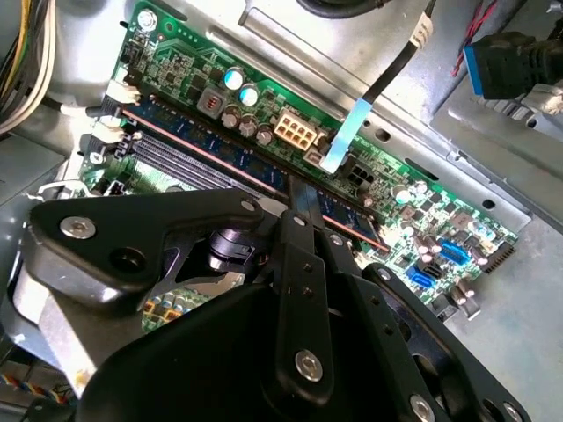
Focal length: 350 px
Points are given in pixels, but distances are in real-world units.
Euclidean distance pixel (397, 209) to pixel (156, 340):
7 in.
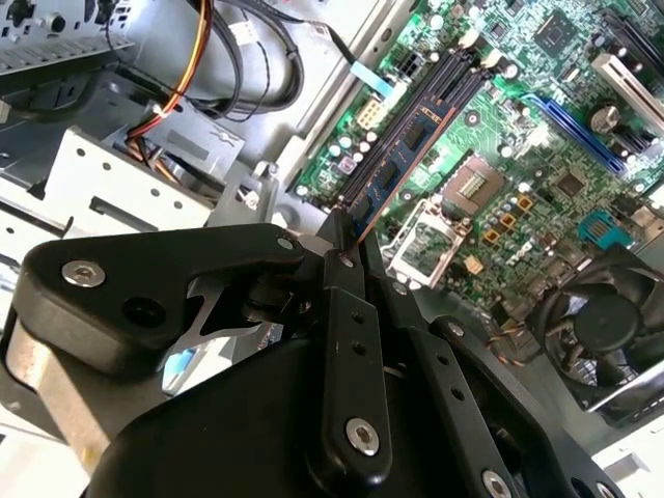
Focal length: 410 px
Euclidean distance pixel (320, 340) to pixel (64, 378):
2 in.
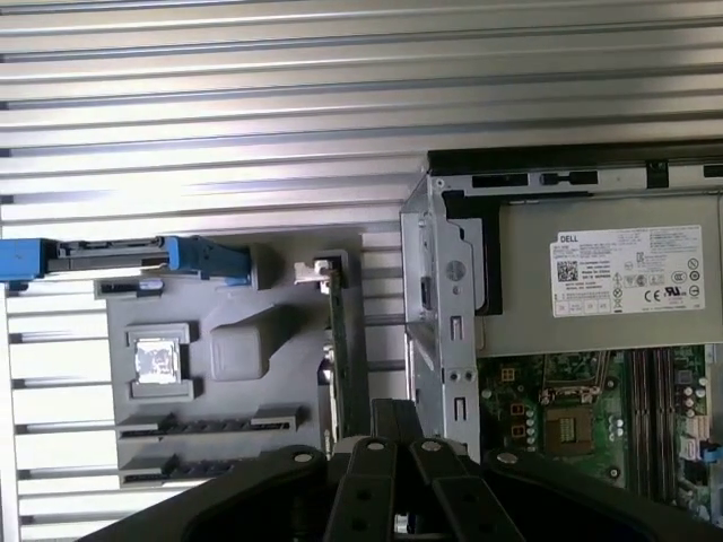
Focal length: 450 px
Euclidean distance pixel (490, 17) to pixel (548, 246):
10 in.
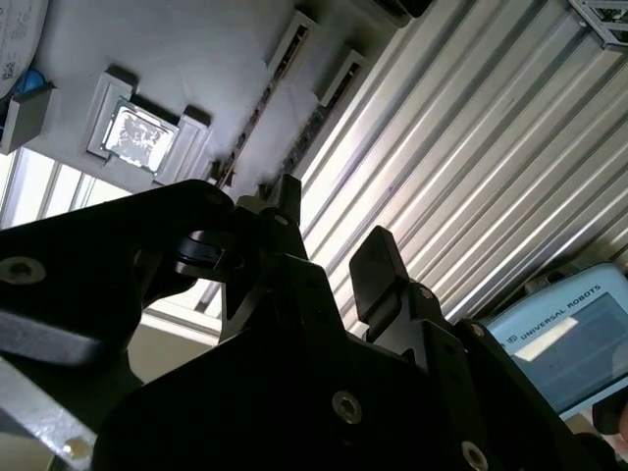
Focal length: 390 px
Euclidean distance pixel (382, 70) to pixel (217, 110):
4 in.
